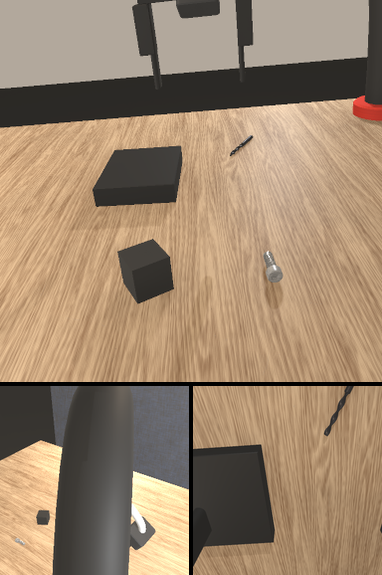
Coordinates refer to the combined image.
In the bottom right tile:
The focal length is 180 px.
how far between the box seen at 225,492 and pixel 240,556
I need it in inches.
~5.2 in
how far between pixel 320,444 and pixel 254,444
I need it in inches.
~2.7 in
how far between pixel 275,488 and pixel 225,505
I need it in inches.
~2.3 in
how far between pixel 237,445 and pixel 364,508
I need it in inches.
~6.7 in
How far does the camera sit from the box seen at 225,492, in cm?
~19.1 cm
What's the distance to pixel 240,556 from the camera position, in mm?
~276 mm
